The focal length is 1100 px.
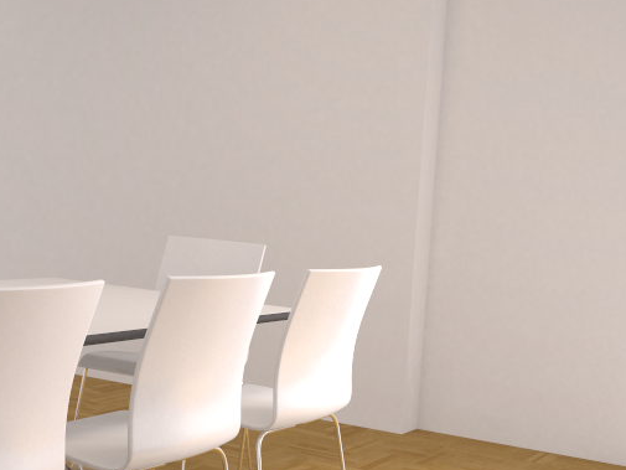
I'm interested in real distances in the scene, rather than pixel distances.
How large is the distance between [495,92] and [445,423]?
1.65 meters

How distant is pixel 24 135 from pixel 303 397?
12.9 ft

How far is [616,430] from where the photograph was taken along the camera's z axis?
5.07 meters

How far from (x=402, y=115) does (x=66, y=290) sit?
11.2 feet

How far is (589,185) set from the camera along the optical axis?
513 centimetres

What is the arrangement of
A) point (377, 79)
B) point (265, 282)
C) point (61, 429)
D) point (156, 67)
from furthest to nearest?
point (156, 67) > point (377, 79) > point (265, 282) > point (61, 429)

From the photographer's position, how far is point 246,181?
19.2 ft

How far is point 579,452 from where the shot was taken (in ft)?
16.9

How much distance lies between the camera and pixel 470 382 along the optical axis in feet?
17.8

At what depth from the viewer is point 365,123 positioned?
217 inches

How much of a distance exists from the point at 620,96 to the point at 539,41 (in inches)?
18.7

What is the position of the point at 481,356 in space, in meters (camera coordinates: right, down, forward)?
(0.82, 0.59, 5.39)

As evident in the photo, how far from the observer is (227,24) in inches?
232

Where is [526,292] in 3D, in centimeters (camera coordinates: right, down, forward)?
(102, 27, 528)

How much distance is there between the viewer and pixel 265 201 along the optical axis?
5785 mm

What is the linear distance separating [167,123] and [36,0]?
4.14 feet

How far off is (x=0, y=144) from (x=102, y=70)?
2.93ft

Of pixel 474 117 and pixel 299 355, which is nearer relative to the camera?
pixel 299 355

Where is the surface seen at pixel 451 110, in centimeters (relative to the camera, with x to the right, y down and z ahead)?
(69, -62, 547)

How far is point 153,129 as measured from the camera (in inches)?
242

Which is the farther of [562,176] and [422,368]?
[422,368]

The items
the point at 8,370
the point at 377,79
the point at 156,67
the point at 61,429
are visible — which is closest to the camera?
the point at 8,370

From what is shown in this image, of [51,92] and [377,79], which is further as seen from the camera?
[51,92]
